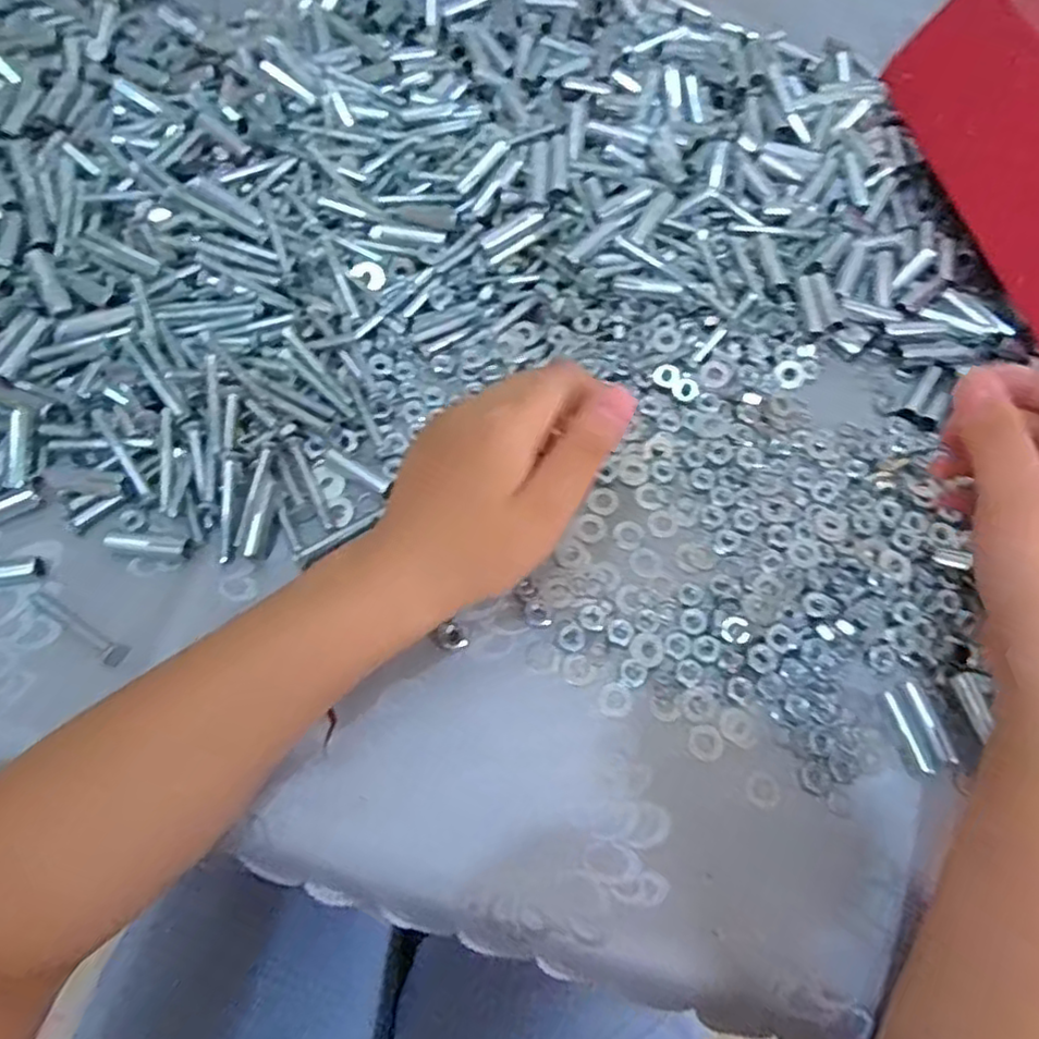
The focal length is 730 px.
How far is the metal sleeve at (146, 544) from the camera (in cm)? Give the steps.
Edge pixels: (102, 542), (190, 549)
True size ≈ 4.3 cm
Apparent size = √((190 - 102)² + (549 - 542)²) = 88 px
Distance from the camera = focal length · true size / apparent size = 730 · 4.3 / 88 = 35.7 cm
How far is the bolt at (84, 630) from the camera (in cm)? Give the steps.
Edge pixels: (30, 596), (123, 660)
True size ≈ 5.2 cm
Apparent size = √((123 - 30)² + (660 - 596)²) = 113 px
Distance from the camera = focal length · true size / apparent size = 730 · 5.2 / 113 = 33.6 cm
